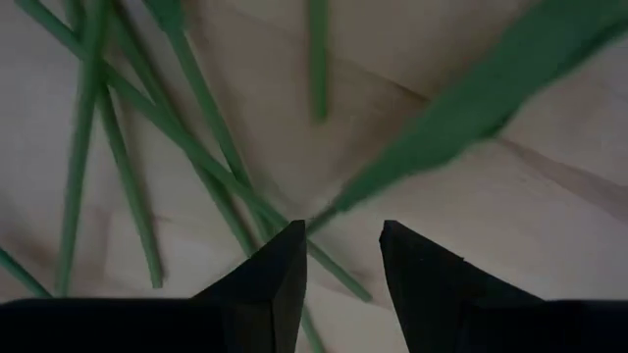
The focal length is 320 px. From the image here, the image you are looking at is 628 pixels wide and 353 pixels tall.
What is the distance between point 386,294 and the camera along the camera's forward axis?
0.144 m

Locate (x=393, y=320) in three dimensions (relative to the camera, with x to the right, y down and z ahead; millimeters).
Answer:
(37, 68, 152)

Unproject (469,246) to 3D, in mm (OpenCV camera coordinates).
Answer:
(61, 28, 127)

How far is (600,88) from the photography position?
0.095 meters

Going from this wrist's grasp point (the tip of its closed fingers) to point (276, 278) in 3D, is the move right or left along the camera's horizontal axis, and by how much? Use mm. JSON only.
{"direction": "left", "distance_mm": 19}

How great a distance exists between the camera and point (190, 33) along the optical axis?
0.098 m

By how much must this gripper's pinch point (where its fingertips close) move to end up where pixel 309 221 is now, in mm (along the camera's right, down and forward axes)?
(-13, -1, 19)

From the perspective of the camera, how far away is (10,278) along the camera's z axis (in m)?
0.161

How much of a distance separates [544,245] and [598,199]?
25 mm

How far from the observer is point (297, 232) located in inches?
3.60

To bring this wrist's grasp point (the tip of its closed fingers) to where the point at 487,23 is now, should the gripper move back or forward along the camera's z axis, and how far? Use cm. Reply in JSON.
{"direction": "back", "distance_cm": 2.0}

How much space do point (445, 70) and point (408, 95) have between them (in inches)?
0.51

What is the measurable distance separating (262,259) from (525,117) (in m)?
0.092

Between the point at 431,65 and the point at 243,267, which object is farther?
the point at 431,65

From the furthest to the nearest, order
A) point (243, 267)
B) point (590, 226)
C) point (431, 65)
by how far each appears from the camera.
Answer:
point (590, 226)
point (431, 65)
point (243, 267)

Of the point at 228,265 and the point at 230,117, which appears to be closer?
the point at 230,117

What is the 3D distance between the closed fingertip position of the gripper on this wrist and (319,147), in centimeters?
3.1

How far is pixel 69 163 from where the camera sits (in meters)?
0.124

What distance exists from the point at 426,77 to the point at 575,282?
0.111 metres

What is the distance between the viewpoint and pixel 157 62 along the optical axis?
4.04 inches

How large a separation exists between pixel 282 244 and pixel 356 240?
0.055 m

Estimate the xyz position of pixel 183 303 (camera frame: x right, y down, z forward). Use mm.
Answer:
(-15, 14, 35)

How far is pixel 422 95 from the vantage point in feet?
0.330

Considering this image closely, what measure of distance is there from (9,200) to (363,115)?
0.506ft

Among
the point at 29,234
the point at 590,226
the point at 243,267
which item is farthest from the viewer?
the point at 29,234

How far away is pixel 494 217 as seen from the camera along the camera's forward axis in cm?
12.0

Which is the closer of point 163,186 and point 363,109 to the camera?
point 363,109
